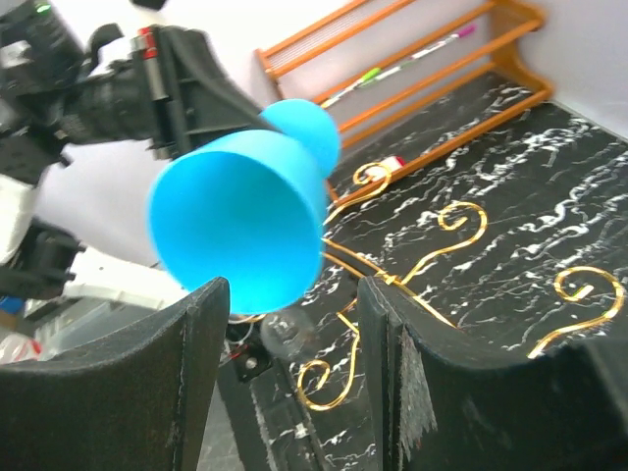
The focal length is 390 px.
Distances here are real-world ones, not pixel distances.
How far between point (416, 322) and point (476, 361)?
0.032 meters

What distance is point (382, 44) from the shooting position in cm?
78.3

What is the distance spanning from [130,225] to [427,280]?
64.1cm

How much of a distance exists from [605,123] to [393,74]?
0.394 m

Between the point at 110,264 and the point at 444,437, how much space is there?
0.587 metres

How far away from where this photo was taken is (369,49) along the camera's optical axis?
782 millimetres

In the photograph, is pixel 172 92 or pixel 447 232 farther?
pixel 447 232

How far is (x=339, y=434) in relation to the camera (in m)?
0.576

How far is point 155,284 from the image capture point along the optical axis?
585 millimetres

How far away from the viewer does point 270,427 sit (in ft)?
2.044

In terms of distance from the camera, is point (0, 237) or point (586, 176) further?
point (586, 176)

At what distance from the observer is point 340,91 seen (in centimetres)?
78.1

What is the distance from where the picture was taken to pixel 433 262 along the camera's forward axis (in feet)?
2.203

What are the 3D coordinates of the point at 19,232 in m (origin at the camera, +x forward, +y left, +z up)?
(0.435, 0.337, 0.008)

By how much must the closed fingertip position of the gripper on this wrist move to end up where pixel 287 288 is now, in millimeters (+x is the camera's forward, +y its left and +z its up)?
(57, 6, -10)

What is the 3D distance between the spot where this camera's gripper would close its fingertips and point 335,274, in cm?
59.2

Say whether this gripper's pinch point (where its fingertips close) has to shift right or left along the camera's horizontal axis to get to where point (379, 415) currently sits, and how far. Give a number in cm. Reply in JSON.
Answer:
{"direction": "right", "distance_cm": 2.8}

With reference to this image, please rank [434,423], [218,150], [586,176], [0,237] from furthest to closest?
[586,176] → [0,237] → [218,150] → [434,423]

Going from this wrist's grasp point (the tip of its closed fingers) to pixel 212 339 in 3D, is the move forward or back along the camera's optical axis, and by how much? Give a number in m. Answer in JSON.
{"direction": "back", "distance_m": 0.020}

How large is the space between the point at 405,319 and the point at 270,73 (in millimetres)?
634

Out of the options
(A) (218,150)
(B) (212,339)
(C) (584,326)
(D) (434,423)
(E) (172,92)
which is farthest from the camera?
(C) (584,326)

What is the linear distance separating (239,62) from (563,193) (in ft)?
2.024

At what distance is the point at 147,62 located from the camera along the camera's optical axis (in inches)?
10.89

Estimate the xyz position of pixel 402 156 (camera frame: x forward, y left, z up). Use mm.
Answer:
(832, -190, 178)

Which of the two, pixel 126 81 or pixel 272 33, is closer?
pixel 126 81

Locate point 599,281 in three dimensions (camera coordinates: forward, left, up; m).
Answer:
(0.554, -0.413, -0.061)

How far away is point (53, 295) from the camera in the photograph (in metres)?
0.522
